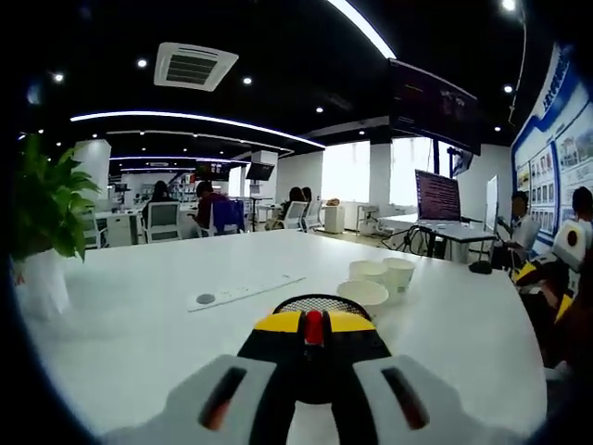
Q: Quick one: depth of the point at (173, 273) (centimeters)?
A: ~41.0 cm
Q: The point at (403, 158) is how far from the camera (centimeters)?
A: ~405.9 cm
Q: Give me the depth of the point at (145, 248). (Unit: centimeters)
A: ~56.1 cm
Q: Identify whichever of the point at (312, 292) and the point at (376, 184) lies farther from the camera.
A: the point at (376, 184)
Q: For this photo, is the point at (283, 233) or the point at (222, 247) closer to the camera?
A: the point at (222, 247)
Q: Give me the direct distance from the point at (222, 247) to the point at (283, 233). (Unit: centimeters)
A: ~39.5 cm
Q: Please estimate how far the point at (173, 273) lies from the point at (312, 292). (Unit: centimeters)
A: ~36.4 cm
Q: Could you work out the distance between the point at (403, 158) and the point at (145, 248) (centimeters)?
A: ~482.9 cm
